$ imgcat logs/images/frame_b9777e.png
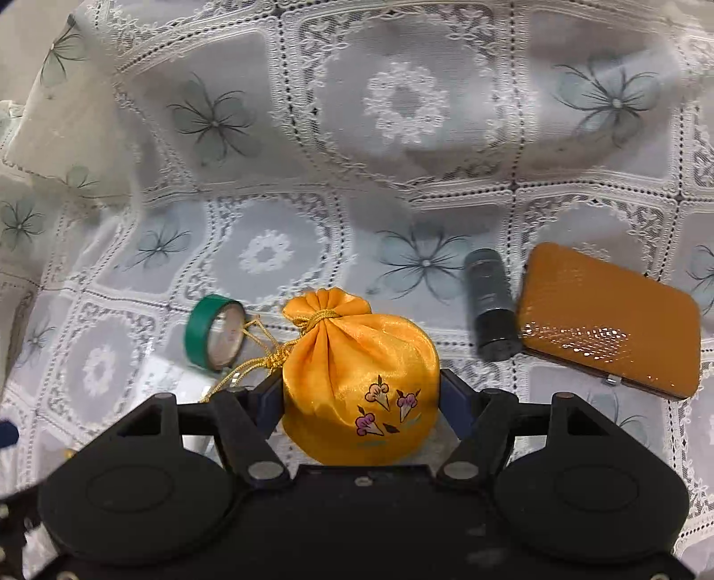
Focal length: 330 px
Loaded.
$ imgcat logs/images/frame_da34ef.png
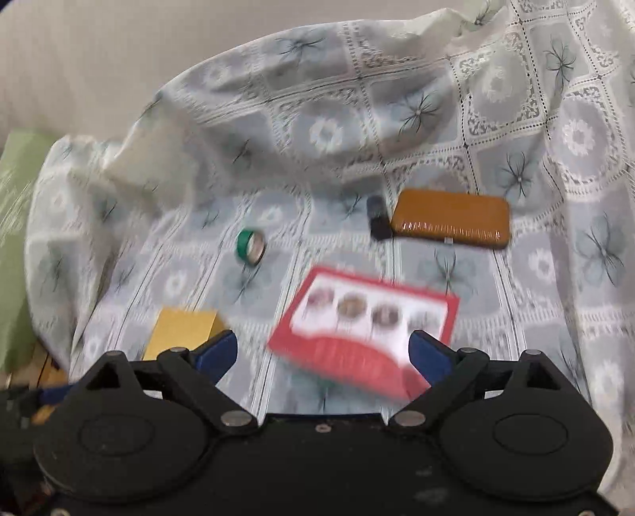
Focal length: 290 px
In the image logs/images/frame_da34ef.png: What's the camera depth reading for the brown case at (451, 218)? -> In camera coordinates, the brown case at (451, 218) has a depth of 34.6 cm.
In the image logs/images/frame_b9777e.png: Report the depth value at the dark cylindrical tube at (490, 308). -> The estimated depth of the dark cylindrical tube at (490, 308) from the camera is 18.2 cm.
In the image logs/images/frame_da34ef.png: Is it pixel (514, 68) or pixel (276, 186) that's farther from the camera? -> Looking at pixel (514, 68) and pixel (276, 186), the one further back is pixel (276, 186).
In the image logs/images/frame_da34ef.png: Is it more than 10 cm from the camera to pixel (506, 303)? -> Yes.
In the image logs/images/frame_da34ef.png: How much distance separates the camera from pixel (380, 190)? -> The range from the camera to pixel (380, 190) is 41.9 cm.
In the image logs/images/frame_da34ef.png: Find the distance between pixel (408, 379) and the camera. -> The distance between the lens and pixel (408, 379) is 19.2 cm.
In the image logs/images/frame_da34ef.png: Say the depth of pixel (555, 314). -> Seen from the camera, pixel (555, 314) lies at a depth of 23.4 cm.
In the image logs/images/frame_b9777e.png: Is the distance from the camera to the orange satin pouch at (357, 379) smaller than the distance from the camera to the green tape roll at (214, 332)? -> Yes.
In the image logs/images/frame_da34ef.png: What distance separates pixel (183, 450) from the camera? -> From the lens, pixel (183, 450) is about 4.3 cm away.
